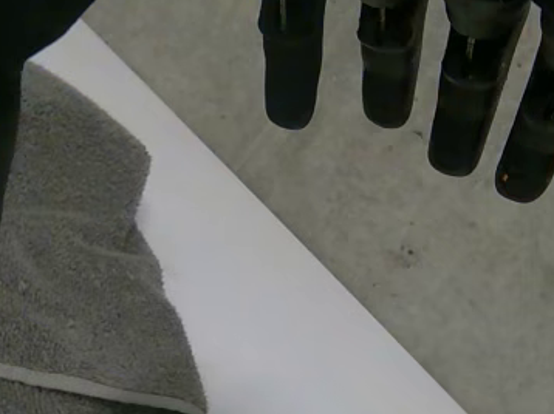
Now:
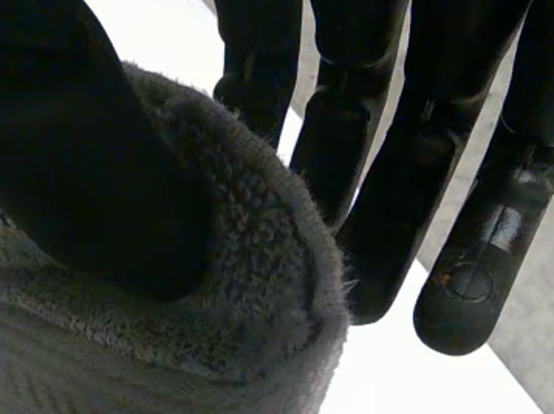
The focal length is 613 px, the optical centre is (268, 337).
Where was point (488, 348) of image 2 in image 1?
[411, 358]
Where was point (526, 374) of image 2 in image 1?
[450, 380]
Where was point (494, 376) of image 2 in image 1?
[416, 384]
